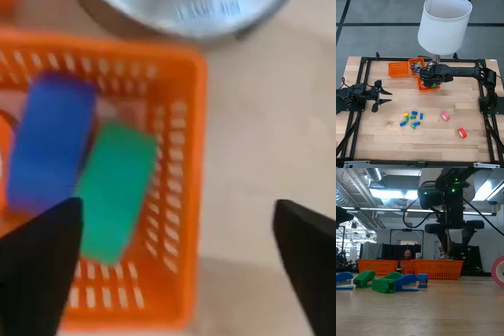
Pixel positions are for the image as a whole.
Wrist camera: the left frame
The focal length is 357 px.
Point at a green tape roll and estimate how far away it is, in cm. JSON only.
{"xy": [117, 188], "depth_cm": 13.3}
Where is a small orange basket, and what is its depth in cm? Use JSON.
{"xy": [177, 146], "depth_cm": 16.0}
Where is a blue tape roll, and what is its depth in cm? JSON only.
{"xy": [50, 138], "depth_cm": 13.0}
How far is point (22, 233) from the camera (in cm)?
7.8
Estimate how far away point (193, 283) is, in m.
0.14
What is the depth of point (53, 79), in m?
0.14
